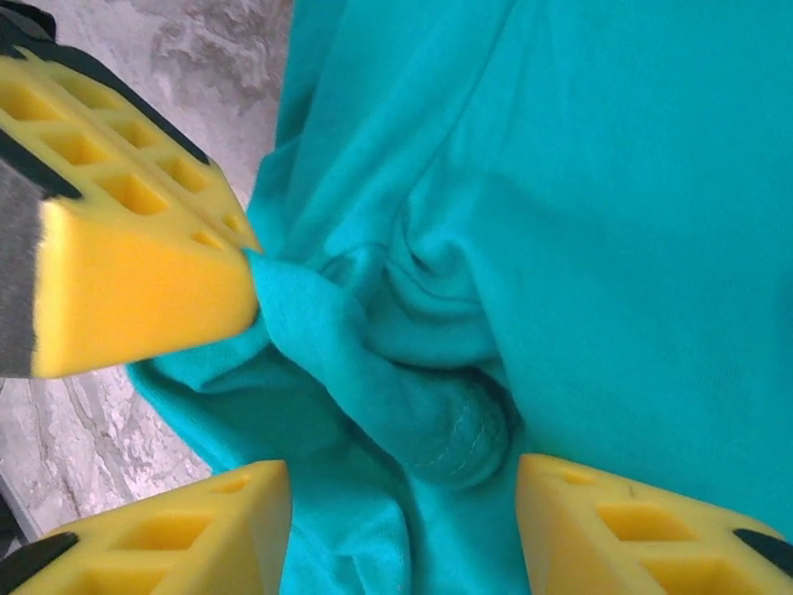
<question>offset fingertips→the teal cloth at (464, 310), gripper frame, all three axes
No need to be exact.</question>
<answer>0.02 metres to the right, 0.01 metres up and 0.05 metres forward, gripper frame.</answer>
